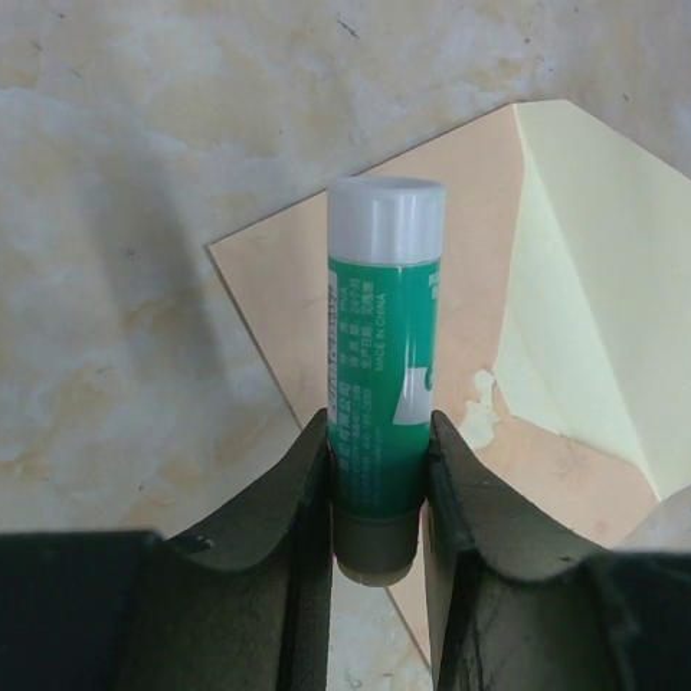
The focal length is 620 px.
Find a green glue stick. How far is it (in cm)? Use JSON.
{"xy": [386, 209], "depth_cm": 9.5}
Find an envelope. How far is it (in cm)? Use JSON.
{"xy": [615, 284], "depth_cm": 22.9}
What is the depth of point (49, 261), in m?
0.145
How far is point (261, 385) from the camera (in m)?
0.169
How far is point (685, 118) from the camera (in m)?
0.245
